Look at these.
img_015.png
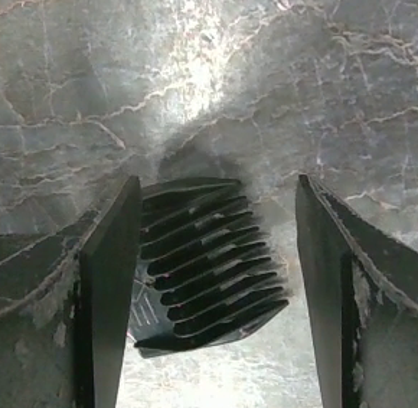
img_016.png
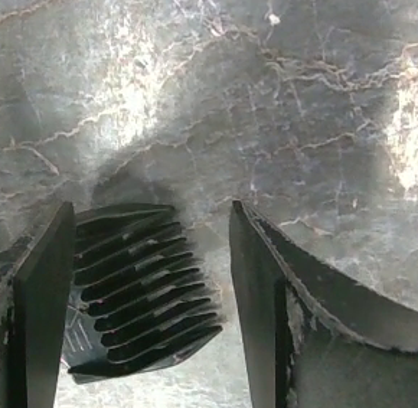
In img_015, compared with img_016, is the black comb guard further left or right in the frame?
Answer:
right
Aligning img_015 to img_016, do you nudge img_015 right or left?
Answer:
left
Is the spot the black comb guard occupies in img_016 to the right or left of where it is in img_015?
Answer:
left
